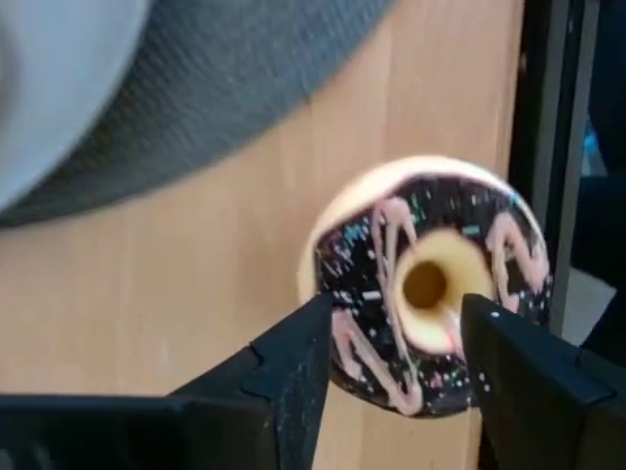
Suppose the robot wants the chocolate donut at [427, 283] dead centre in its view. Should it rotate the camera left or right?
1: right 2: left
1
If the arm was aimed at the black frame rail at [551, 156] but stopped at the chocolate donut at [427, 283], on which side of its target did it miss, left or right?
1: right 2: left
2
